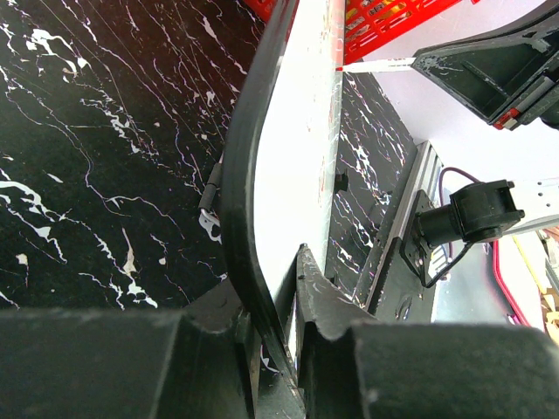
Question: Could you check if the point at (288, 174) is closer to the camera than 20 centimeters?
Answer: yep

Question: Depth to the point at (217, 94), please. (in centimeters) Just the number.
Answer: 37.4

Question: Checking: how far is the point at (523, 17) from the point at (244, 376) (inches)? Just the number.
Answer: 13.6

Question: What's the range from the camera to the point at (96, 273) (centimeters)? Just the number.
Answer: 23.4

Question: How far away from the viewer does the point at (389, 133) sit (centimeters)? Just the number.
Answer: 67.1

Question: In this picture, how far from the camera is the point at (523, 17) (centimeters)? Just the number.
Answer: 27.6

